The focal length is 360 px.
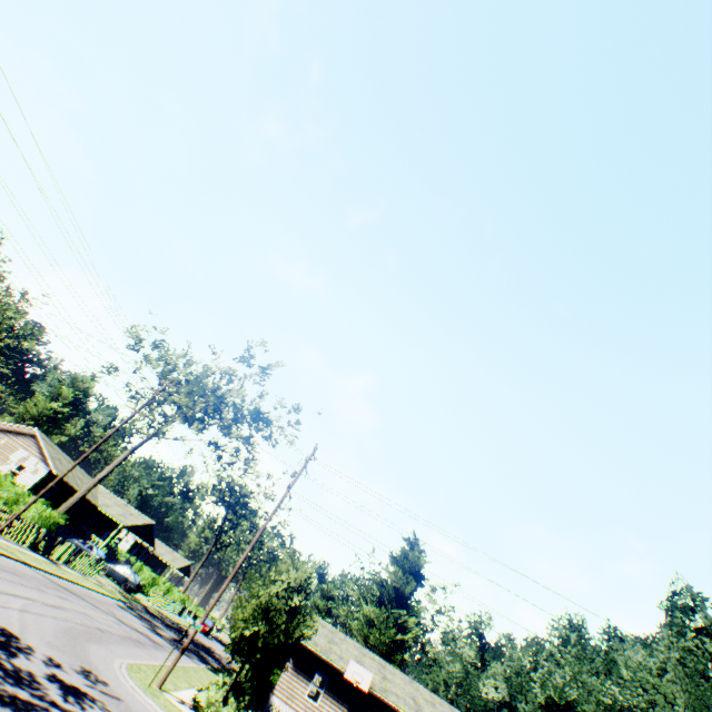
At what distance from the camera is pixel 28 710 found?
7328 mm

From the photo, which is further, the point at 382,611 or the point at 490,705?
the point at 490,705

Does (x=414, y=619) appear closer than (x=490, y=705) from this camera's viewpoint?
Yes

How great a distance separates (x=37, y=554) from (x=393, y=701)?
25.2m

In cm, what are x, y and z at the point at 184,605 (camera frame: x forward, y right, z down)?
(5059, -2443, 3549)

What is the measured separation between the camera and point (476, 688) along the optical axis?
206ft

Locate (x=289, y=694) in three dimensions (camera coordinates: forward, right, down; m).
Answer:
(24.61, -4.58, 23.42)

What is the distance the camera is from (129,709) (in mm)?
10672

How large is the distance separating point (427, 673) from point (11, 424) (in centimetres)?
7735

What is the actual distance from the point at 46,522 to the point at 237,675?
58.1 ft

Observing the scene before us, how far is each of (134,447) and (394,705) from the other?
2763cm

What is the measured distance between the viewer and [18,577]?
1563 cm

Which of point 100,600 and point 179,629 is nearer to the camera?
point 100,600

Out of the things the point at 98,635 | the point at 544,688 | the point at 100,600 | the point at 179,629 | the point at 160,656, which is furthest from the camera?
the point at 544,688

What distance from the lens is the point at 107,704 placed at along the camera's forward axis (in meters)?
9.96

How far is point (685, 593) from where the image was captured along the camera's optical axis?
27859 millimetres

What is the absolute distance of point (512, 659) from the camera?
65.1 m

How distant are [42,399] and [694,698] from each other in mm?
100508

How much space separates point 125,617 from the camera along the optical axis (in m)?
23.2

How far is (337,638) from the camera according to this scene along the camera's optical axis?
29.4 metres

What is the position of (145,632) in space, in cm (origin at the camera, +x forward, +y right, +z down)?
(2317, -1372, 1799)

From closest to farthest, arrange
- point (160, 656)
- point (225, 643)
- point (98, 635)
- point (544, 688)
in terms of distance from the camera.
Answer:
point (98, 635)
point (160, 656)
point (544, 688)
point (225, 643)

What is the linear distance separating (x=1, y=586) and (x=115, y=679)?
5.57 meters
